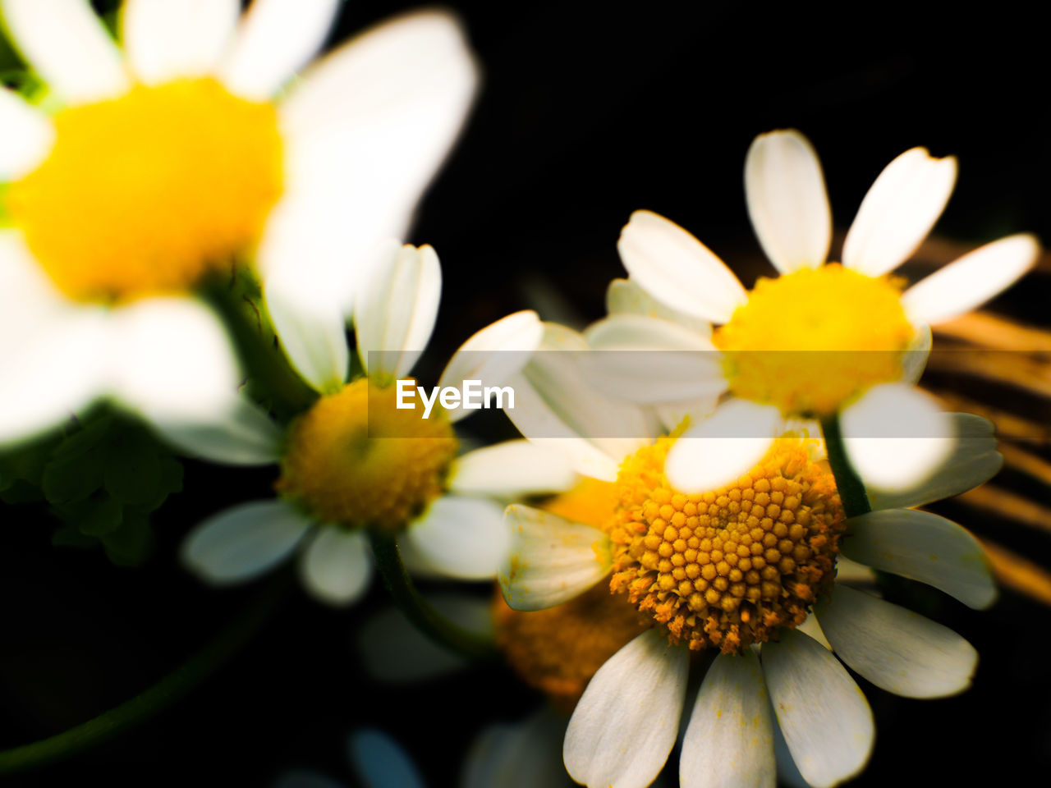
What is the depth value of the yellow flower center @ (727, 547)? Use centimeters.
Approx. 4.7 cm.

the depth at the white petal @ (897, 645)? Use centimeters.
Approx. 4.7 cm.

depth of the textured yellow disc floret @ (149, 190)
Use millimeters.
Approx. 40 mm.

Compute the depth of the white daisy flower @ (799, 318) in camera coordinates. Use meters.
Approx. 0.044 m.

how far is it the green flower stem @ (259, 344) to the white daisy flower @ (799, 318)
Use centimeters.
Approx. 1.9 cm.

